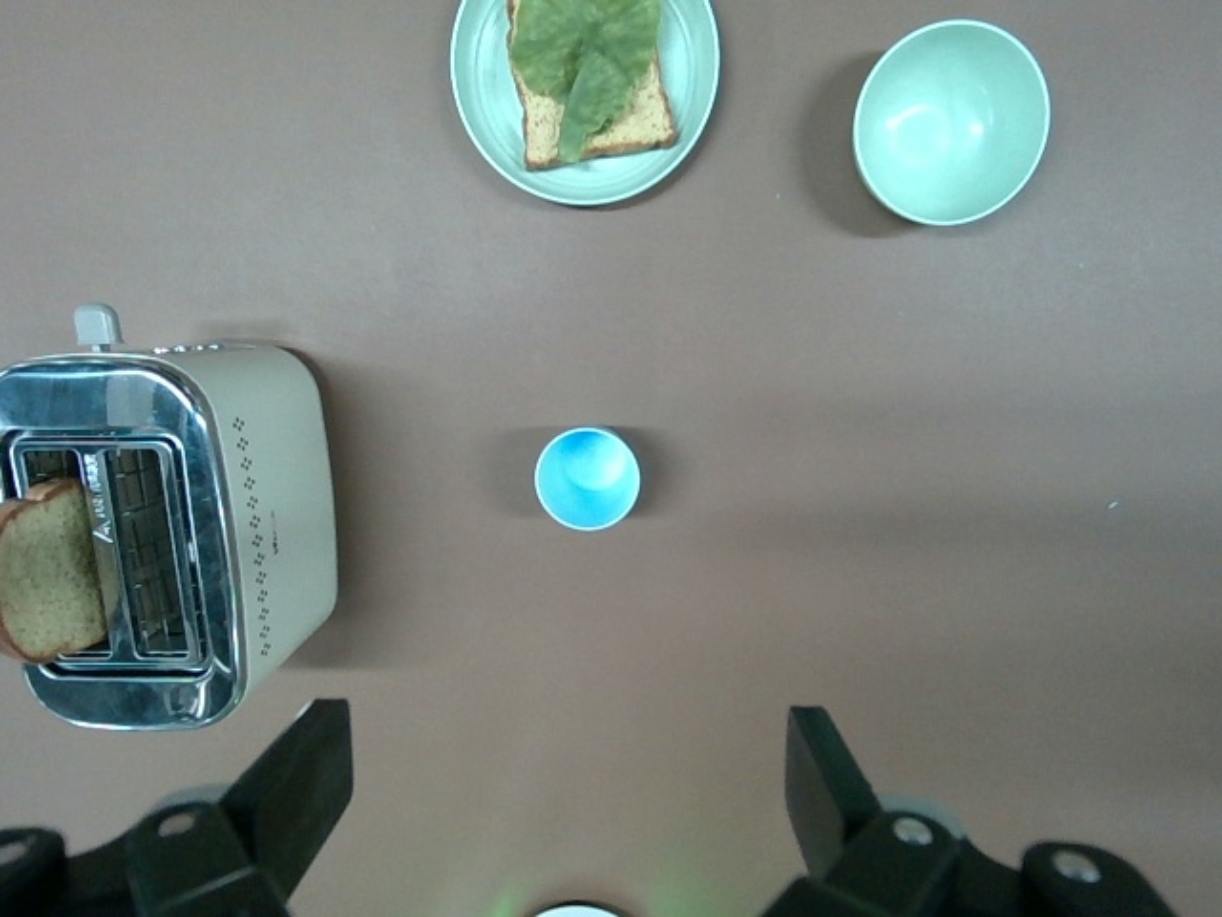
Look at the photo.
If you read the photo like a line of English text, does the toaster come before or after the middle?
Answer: Before
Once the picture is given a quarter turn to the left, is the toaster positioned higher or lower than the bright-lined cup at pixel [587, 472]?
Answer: Lower
